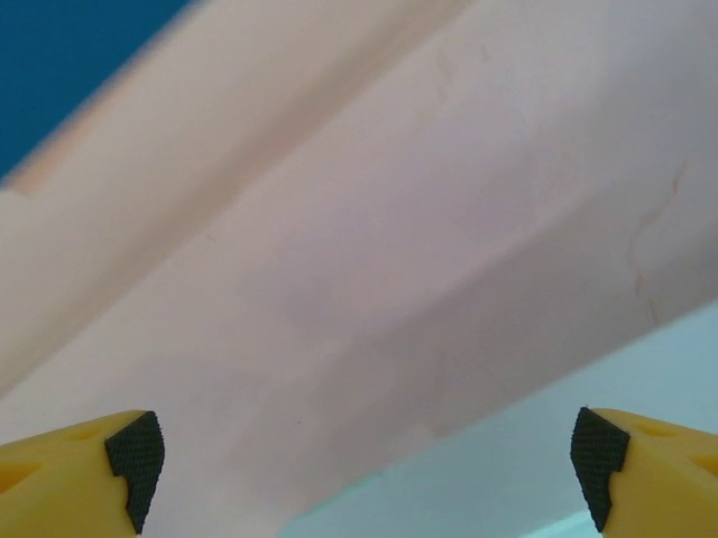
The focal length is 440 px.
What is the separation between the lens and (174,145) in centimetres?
34.9

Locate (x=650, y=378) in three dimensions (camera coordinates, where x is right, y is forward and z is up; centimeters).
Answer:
(15.2, 22.8, -5.7)

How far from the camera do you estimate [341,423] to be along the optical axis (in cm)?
28.6

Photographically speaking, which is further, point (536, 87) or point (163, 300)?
point (163, 300)

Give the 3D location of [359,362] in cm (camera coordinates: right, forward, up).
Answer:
(0.0, 29.5, -6.3)

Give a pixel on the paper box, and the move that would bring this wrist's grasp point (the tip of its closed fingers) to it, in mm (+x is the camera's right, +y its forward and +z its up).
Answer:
[561, 448], offset (106, 140, -62)

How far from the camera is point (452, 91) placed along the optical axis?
1.107 ft

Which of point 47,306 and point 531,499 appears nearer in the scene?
point 531,499

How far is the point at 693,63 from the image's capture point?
272 mm

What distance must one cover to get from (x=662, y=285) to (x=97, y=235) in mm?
413

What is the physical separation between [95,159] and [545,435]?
0.356 metres

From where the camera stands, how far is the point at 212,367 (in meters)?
0.342

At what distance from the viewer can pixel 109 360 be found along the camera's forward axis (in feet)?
1.276

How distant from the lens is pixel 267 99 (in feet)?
1.178

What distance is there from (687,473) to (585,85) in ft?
0.977

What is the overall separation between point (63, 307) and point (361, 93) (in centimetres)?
33.7

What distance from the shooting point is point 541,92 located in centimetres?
30.7

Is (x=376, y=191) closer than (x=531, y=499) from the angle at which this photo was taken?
No
